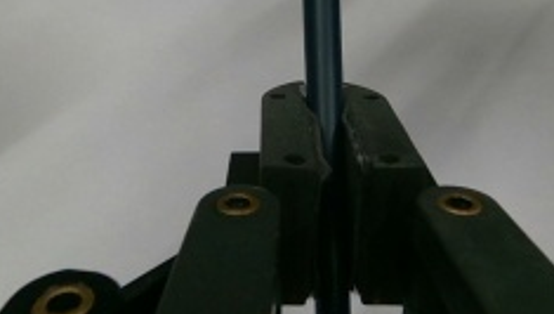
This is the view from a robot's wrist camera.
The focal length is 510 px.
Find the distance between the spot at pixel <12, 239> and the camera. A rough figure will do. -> 6 inches
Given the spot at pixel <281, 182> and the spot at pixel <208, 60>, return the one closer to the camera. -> the spot at pixel <281, 182>
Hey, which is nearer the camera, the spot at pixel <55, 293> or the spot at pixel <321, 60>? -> the spot at pixel <55, 293>
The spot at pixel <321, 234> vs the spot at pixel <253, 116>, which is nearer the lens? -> the spot at pixel <321, 234>
